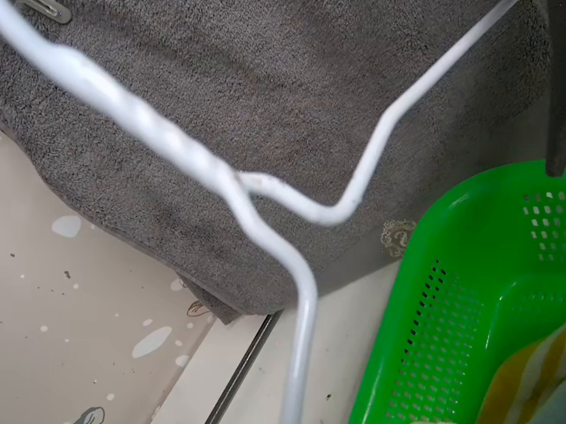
Input: Is the spot at pixel <69, 410> nearer the camera than the spot at pixel <484, 223> is? Return JSON.
Output: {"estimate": false}
Input: Looking at this photo, is the spot at pixel <262, 65> or the spot at pixel <147, 279> farther from where the picture was taken? Return JSON.
Output: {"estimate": "spot at pixel <147, 279>"}
Input: What's the z-distance of the spot at pixel <217, 10> from the camera, in cm? Return JSON.
Output: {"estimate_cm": 30.2}
Input: Camera distance of the spot at pixel <481, 421>, in cm? Return JSON.
Output: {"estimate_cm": 29.0}
Input: Camera-to-spot at pixel <452, 242> range, in cm? Return JSON.
Output: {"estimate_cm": 32.5}
